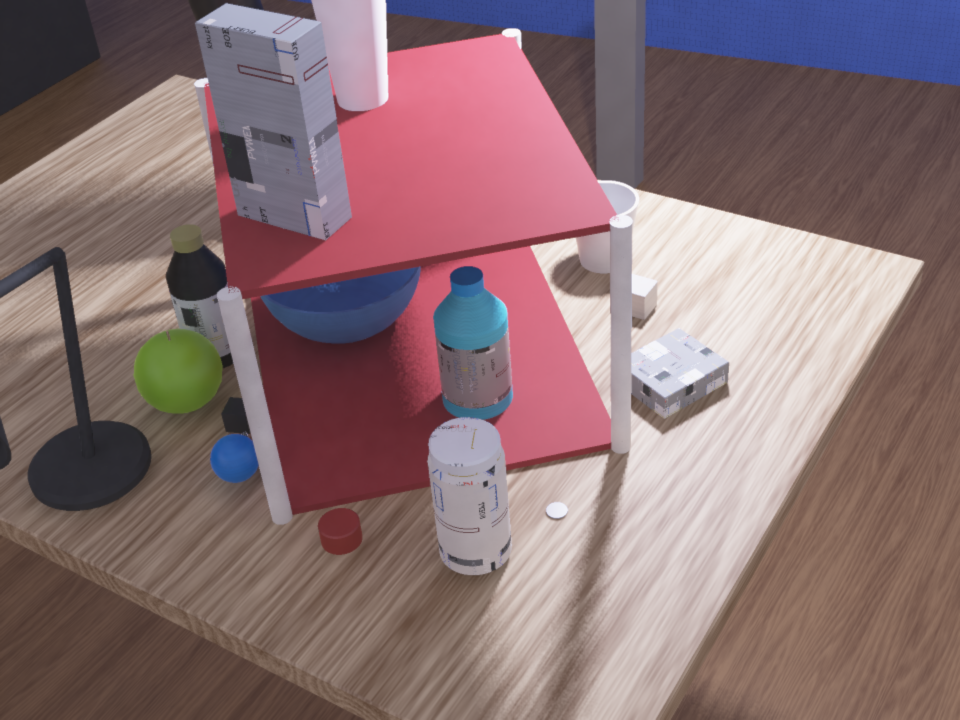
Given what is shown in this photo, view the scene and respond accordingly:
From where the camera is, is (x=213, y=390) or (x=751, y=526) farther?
(x=213, y=390)

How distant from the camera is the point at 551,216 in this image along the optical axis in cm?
102.3

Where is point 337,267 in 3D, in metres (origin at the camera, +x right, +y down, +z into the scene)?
(-0.111, -0.072, 0.988)

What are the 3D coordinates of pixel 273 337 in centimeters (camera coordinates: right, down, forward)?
(-21.4, -2.3, 131.6)

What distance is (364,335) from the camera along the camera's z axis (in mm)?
1263

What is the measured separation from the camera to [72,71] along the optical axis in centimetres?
368.0

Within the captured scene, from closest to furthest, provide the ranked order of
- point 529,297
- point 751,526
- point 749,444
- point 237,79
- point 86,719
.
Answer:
point 237,79, point 751,526, point 749,444, point 529,297, point 86,719

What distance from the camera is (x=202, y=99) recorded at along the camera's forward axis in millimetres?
1253

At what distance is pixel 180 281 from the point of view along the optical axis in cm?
122.9

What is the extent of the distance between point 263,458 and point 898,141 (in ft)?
7.94

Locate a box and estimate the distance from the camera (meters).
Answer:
(675,372), 1.200 meters

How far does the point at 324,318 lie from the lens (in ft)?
4.02

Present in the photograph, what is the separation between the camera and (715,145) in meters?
3.13

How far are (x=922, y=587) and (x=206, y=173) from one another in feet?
4.19

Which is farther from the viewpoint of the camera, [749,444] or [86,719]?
[86,719]

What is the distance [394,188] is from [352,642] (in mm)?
375

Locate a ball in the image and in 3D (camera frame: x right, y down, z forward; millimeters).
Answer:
(234, 458), at (-219, 88, 1134)

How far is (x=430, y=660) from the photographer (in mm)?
993

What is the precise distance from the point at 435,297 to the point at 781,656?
0.93m
